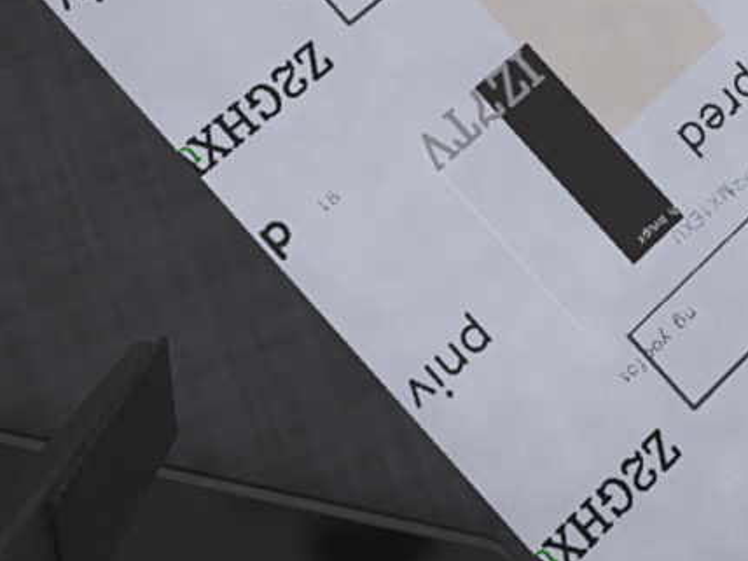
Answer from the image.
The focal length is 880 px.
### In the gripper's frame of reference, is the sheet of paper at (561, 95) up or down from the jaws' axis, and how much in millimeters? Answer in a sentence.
In the tool frame, the up-or-down offset from the tool line to the sheet of paper at (561, 95) is 18mm up.

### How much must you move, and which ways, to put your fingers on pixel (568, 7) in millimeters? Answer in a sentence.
To land the fingertips on pixel (568, 7), translate the gripper 13mm right, 39mm up and 116mm forward.

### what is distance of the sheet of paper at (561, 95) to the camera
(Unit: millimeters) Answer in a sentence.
From where the picture was taken, the sheet of paper at (561, 95) is about 225mm away.

